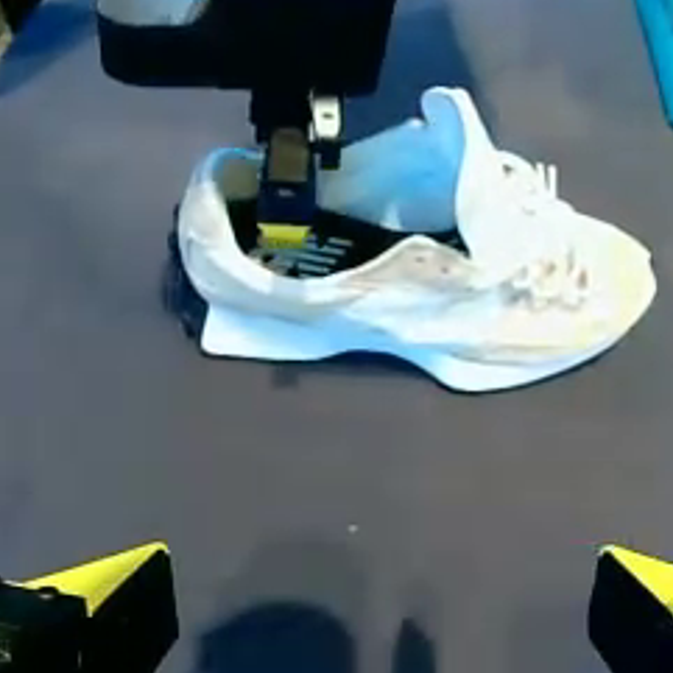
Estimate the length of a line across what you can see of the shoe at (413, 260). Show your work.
Actual size ≈ 15.1 cm
Opposite edges: (377, 135), (450, 387)
Size in the image = √((450 − 377)² + (387 − 135)²) = 262 px
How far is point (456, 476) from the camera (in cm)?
33.7
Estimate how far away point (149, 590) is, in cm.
10.0
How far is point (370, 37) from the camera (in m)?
0.190
